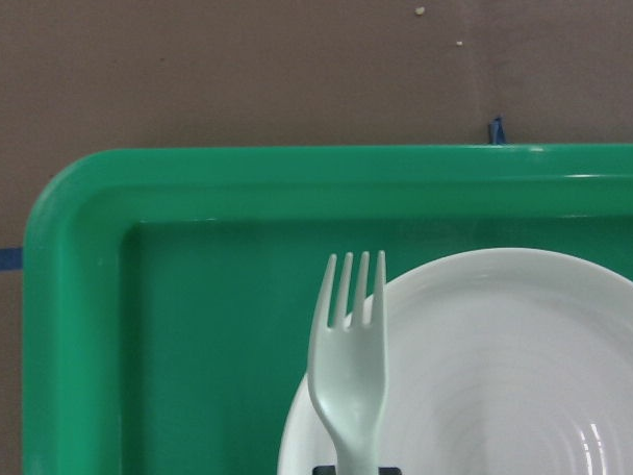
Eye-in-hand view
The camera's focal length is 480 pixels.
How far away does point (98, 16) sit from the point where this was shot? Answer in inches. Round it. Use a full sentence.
The camera is separated from point (98, 16) by 9 in.
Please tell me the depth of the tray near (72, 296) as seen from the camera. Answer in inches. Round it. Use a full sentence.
Looking through the camera, the tray near (72, 296) is about 7 in away.
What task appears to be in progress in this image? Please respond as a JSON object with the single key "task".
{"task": "moving a fork over a plate in a tray"}
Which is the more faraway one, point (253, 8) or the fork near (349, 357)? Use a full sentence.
From the camera's viewpoint, the farther of point (253, 8) and the fork near (349, 357) is point (253, 8).
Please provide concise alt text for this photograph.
Pale fork above a white plate in a green tray
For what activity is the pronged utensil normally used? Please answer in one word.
Eating
